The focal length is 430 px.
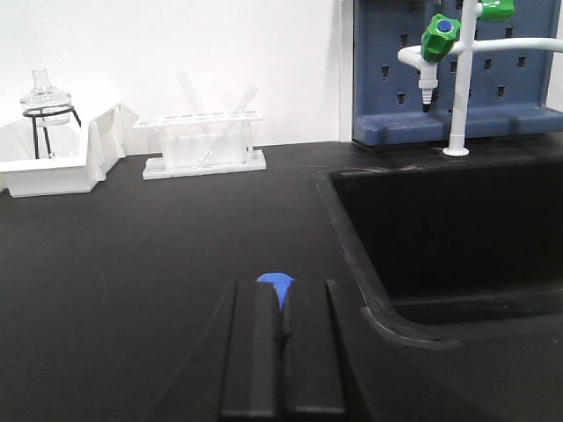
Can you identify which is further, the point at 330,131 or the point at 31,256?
the point at 330,131

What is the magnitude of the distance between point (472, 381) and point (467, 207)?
50.0 cm

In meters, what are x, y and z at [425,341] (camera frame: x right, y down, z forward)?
(0.115, 0.118, 0.359)

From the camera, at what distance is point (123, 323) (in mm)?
400

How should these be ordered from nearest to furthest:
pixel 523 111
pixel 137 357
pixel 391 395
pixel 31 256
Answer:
pixel 391 395 < pixel 137 357 < pixel 31 256 < pixel 523 111

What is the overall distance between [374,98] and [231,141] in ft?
1.003

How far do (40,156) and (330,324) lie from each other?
2.575 ft

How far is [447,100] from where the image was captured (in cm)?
87.1

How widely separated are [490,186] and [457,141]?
9.5 centimetres

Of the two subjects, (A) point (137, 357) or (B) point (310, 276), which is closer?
(A) point (137, 357)

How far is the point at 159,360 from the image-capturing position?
0.355 metres

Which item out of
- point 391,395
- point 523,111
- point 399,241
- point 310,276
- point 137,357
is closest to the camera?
point 391,395

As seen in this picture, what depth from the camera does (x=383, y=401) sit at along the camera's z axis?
72mm

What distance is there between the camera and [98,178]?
748 mm

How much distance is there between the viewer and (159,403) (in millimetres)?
73

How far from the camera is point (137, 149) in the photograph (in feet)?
2.967

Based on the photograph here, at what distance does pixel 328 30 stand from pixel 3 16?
58.9 cm

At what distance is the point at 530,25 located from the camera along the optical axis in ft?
2.708

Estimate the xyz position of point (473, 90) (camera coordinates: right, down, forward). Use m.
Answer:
(0.374, -0.211, 0.873)

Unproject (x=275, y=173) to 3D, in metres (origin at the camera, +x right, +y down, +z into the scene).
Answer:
(-0.014, -0.041, 0.761)

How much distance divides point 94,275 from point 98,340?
0.116m

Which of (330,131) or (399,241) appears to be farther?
(330,131)

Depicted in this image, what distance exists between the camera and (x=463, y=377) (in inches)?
12.73
